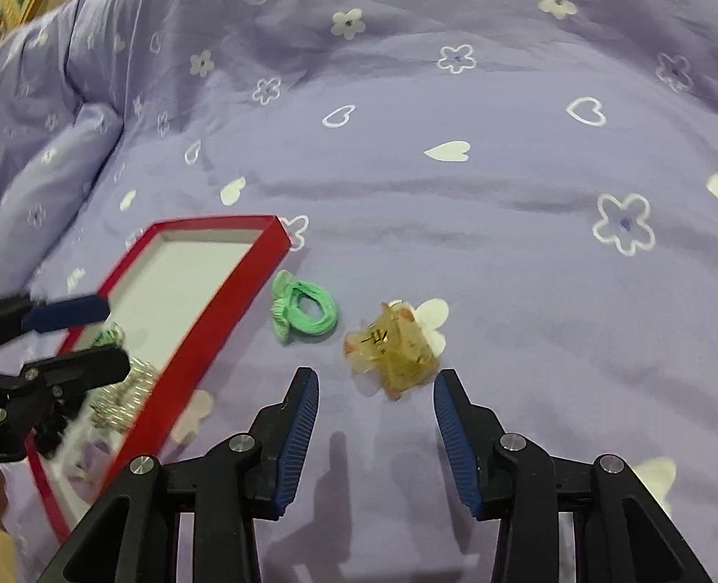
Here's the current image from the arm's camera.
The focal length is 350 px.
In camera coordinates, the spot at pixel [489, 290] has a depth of seven inches.
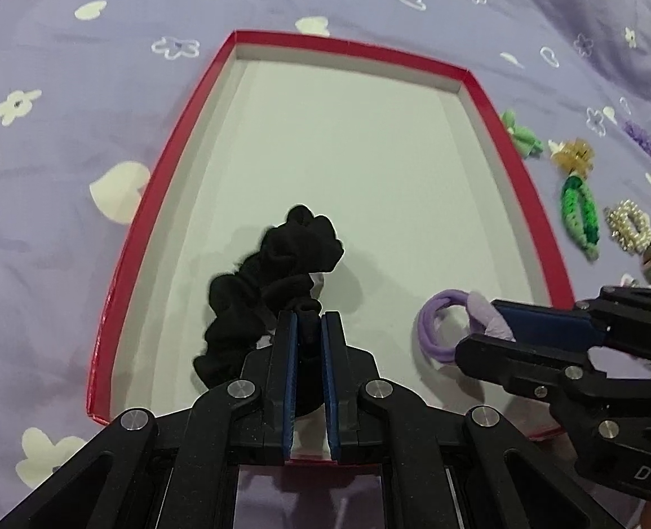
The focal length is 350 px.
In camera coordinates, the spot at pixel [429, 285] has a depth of seven inches.
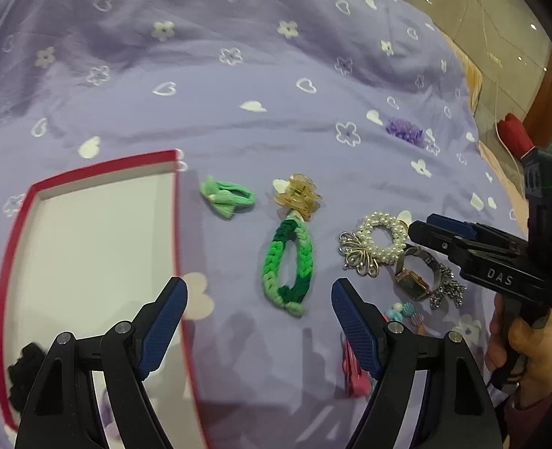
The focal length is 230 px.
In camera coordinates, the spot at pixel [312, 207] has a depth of nine inches.
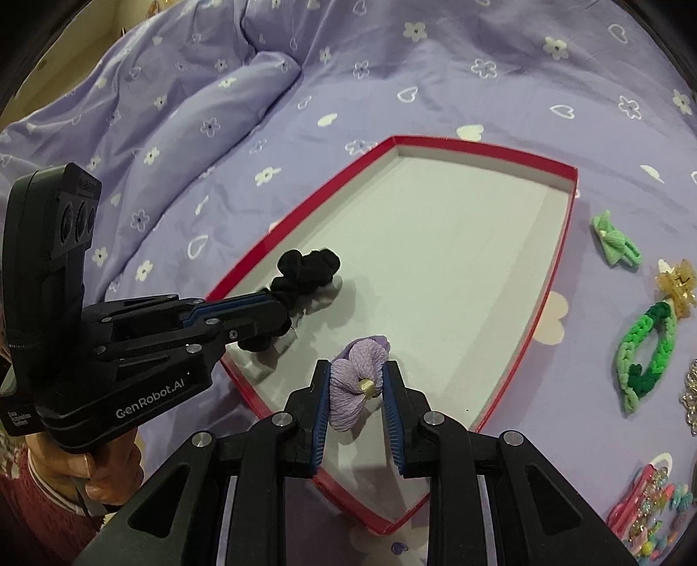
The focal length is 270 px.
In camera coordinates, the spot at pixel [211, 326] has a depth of five inches.
